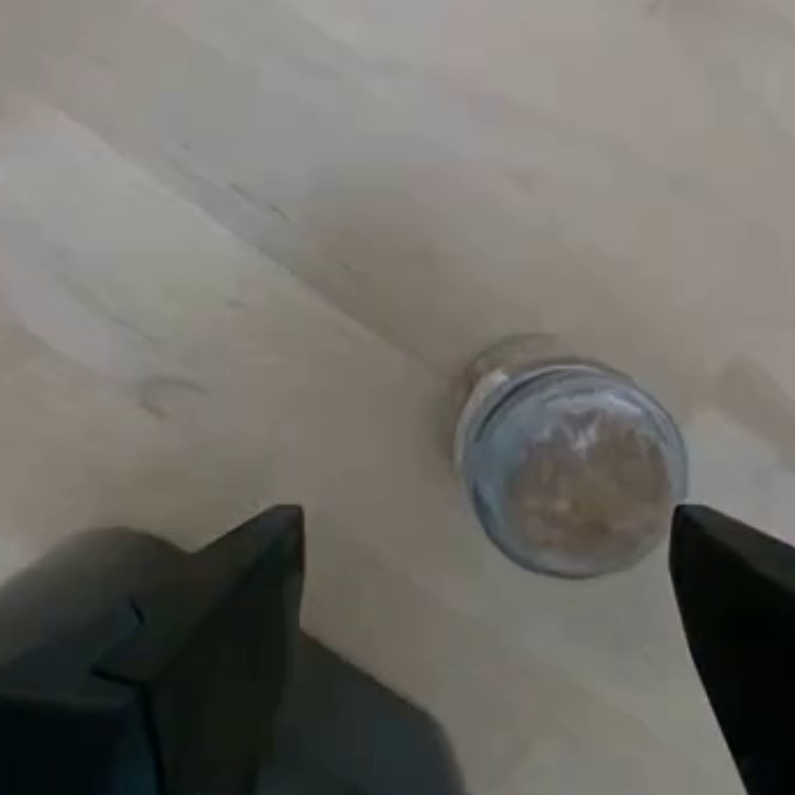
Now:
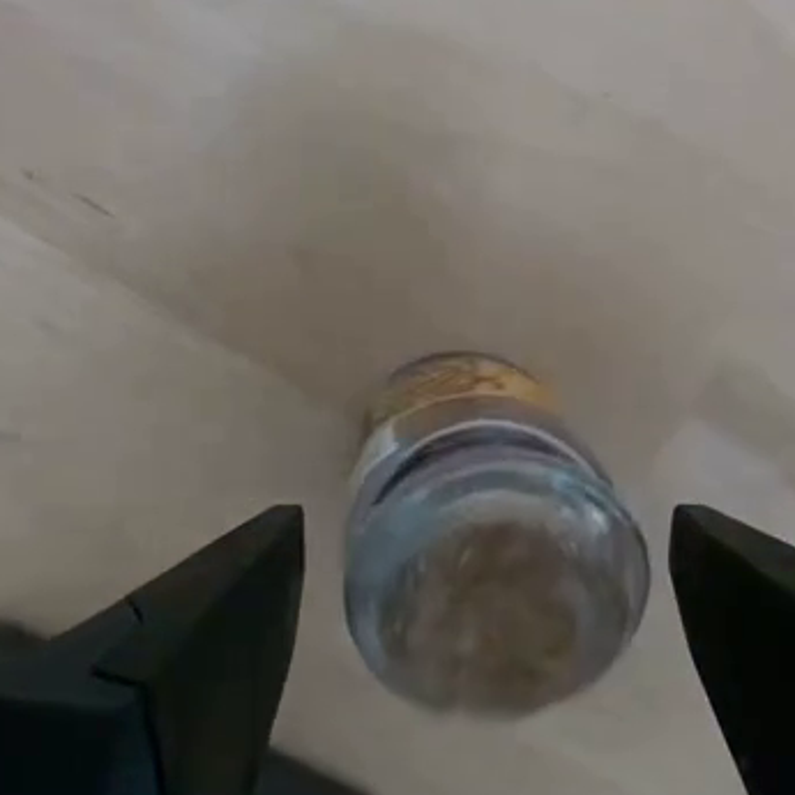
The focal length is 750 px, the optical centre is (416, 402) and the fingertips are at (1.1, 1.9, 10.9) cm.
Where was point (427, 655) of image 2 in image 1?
[533, 513]
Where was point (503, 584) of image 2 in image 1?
[590, 459]
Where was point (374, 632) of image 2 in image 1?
[495, 501]
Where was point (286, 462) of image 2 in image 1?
[396, 417]
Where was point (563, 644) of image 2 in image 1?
[628, 506]
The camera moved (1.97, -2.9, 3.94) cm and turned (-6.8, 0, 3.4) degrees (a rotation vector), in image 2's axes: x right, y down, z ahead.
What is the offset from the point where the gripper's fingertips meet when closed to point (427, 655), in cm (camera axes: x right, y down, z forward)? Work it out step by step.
In image 1: (533, 513)
Lens distortion: small
With the camera's turn undone = (533, 513) rotated by (6.8, 0, -3.4) degrees = (536, 416)
Shift in y = 416 − 655 = -239 px
Pixels from centre = 416 − 402 = 14 px
Depth = (focal length × move down − pixels from centre × move ahead) ÷ shift = (750 × (-2.9) − 14 × 3.94) ÷ (-239) = (-2175 − 55.16) ÷ (-239) = -2230.16 ÷ (-239) = 9.3 cm
Right of the camera = (x − centre x) × depth ÷ focal length = (427 − 416) × 9.3 ÷ 750 = 0.1 cm
Down from the camera = (y − centre y) × depth ÷ focal length = (655 − 402) × 9.3 ÷ 750 = 3.1 cm
Offset = (right, down, depth) − fingertips = (0.1, 3.1, 9.3) − (1.1, 1.9, 10.9) = (-1.0, 1.2, -1.6) cm
Would closing now pinch that exact spot? yes
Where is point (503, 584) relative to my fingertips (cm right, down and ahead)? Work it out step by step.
In image 1: (590, 459)
Lens distortion: small
With the camera's turn undone = (590, 459) rotated by (6.8, 0, -3.4) degrees = (590, 360)
Shift in y = 360 − 584 = -224 px
Pixels from centre = 360 − 402 = -42 px
Depth = (focal length × move down − pixels from centre × move ahead) ÷ shift = (750 × (-2.9) − (-42) × 3.94) ÷ (-224) = (-2175 − (-165.48)) ÷ (-224) = -2009.52 ÷ (-224) = 9.0 cm
Right of the camera = (x − centre x) × depth ÷ focal length = (503 − 416) × 9.0 ÷ 750 = 1.0 cm
Down from the camera = (y − centre y) × depth ÷ focal length = (584 − 402) × 9.0 ÷ 750 = 2.2 cm
Offset = (right, down, depth) − fingertips = (1.0, 2.2, 9.0) − (1.1, 1.9, 10.9) = (-0.1, 0.3, -1.9) cm
Would closing now pinch that exact spot? yes
